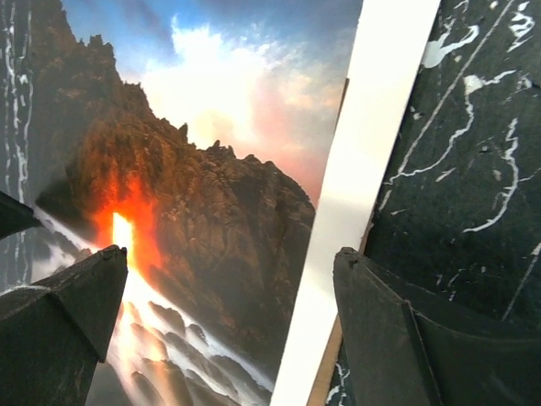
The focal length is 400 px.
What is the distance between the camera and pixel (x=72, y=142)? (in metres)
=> 0.310 metres.
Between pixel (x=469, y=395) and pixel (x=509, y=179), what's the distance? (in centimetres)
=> 9.2 centimetres.
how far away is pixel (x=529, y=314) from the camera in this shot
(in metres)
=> 0.133 metres.
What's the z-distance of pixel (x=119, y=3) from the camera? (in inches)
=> 9.8 inches.
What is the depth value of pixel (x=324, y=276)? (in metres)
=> 0.177 metres.
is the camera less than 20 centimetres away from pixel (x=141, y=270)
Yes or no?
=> No.
